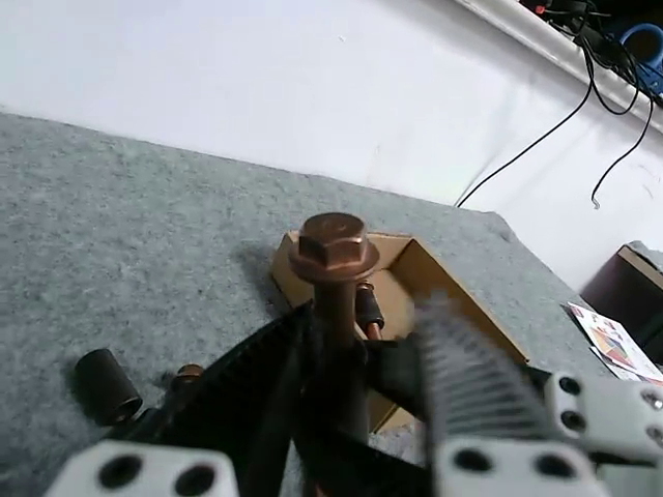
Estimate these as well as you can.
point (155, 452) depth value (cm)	7.7
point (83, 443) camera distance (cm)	20.4
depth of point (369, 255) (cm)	11.0
